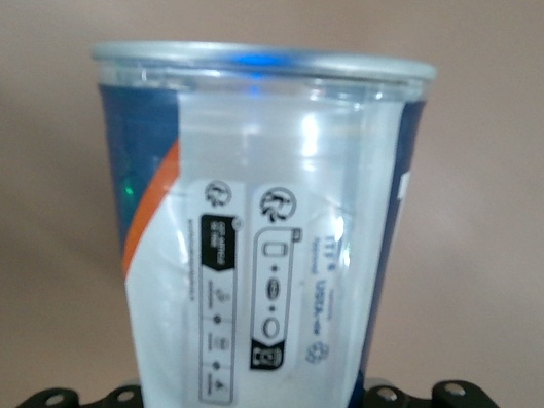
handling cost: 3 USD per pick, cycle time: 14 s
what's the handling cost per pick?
3 USD
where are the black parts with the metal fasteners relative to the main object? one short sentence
They are on either side of the container, near the bottom of the view.
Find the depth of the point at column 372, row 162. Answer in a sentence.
Along the camera's viewing axis, the point at column 372, row 162 is 4.0 inches out.
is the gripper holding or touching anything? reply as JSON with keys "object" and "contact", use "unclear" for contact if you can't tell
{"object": "clear plastic container with blue, white and orange label", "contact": "unclear"}
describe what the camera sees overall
A clear plastic container with a silvery rim fills most of the view, with a white, dark blue and orange label and some recycling-type symbols printed on it. Behind it is a plain brownish-beige surface. Black parts with round metal fasteners show at the bottom left and right corners.
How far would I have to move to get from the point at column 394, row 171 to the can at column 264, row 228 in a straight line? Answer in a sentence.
The real-world distance between the point at column 394, row 171 and the can at column 264, row 228 is approximately 6.7 inches.
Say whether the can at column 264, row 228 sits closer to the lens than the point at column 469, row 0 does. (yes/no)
yes
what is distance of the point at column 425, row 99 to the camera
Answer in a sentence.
Seen from the camera, the point at column 425, row 99 lies at a depth of 14.9 inches.
